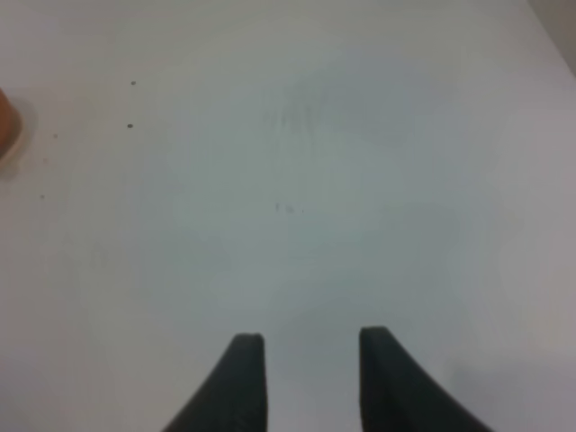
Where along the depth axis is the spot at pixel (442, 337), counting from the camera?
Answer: Approximately 37.3 centimeters
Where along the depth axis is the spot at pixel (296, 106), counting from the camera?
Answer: Approximately 52.6 centimeters
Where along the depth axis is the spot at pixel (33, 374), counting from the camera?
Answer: Approximately 36.5 centimeters
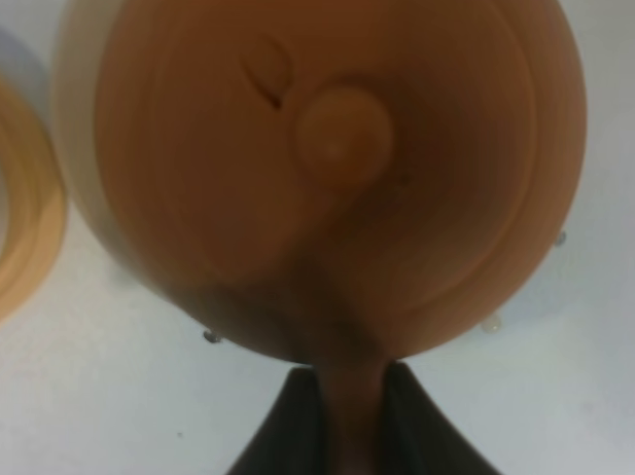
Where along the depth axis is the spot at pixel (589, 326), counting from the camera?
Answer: Approximately 17.4 centimeters
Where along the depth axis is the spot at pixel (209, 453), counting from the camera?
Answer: Approximately 16.8 centimeters
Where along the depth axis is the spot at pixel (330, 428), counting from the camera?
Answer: Approximately 10.4 centimeters
